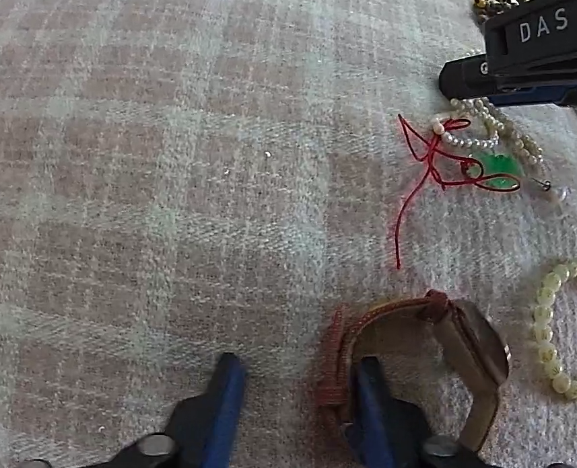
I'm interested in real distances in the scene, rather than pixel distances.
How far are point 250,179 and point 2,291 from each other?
0.092m

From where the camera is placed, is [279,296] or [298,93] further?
[298,93]

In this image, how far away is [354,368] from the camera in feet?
0.373

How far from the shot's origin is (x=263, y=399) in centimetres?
11.5

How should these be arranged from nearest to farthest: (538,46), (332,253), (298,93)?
(538,46) < (332,253) < (298,93)

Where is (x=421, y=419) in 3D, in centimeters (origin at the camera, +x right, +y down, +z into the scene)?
(3.1, 4.3, 8.6)

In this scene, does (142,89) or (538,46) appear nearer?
(538,46)

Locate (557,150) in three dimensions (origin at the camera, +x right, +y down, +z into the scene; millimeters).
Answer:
(136, -45, 176)

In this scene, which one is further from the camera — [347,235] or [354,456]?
[347,235]

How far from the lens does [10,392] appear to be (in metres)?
0.100

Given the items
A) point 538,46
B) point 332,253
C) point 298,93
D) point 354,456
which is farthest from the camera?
point 298,93

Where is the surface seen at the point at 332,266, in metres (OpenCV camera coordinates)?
(0.014, 0.010, 0.133)

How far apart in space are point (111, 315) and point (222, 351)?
0.036 meters

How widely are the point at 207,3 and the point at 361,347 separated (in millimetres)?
160

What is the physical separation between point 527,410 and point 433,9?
0.674ft

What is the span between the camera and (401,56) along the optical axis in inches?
6.93

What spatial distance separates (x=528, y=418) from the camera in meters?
0.125

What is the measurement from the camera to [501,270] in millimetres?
144

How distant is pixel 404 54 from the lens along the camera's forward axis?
0.177 metres

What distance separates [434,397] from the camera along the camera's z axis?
0.123m

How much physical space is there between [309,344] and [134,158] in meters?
0.085

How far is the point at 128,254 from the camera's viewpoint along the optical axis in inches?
4.83

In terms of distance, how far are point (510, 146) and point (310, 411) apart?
144 mm
